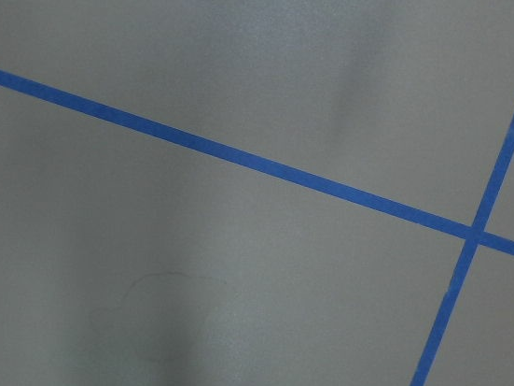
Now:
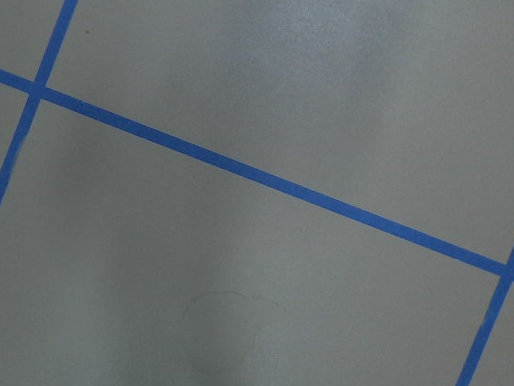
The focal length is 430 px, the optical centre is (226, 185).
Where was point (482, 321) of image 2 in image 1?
[447, 289]
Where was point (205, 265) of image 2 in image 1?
[144, 246]
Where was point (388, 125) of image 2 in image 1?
[339, 79]
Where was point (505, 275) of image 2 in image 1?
[470, 238]
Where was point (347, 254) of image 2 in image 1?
[300, 225]
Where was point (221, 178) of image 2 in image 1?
[156, 148]
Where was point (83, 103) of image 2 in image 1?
out of view
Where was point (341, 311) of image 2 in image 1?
[296, 287]
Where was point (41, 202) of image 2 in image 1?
out of view
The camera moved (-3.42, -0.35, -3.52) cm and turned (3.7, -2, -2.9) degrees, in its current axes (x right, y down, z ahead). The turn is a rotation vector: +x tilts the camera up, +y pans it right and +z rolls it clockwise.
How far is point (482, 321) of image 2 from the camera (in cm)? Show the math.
In image 1: (447, 289)
Lens distortion: small
Corrected for the turn = (447, 289) rotated by (-3.7, 2, 2.9) degrees = (464, 333)
Shift in x = 464 - 482 = -18 px
Pixels from centre = 464 - 226 = 238 px
Depth = (focal length * move right - pixels from centre * move ahead) / shift = (430 * (-3.42) - 238 * (-3.52)) / (-18) = (-1470.6 - (-837.76)) / (-18) = -632.84 / (-18) = 35.2 cm
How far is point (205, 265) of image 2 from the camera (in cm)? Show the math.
In image 1: (144, 246)
Lens distortion: small
Corrected for the turn = (144, 246) rotated by (-3.7, 2, 2.9) degrees = (155, 270)
Shift in x = 155 - 205 = -50 px
Pixels from centre = 155 - 226 = -71 px
Depth = (focal length * move right - pixels from centre * move ahead) / shift = (430 * (-3.42) - (-71) * (-3.52)) / (-50) = (-1470.6 - 249.92) / (-50) = -1720.52 / (-50) = 34.4 cm
